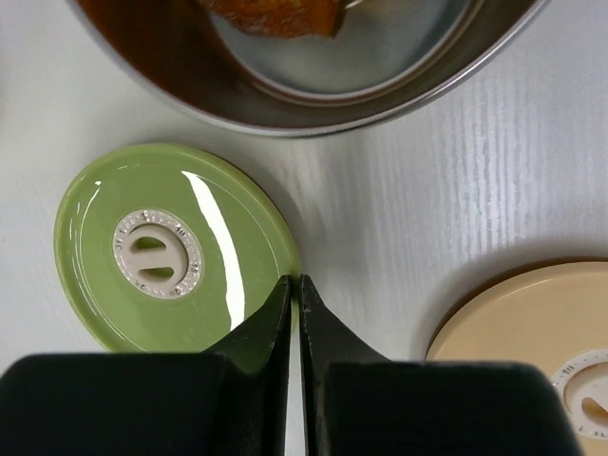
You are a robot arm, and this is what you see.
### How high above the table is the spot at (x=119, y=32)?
2.3in.

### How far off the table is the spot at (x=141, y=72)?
2.4in.

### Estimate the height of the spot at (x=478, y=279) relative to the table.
0.0in.

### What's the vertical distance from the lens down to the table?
5.7in.

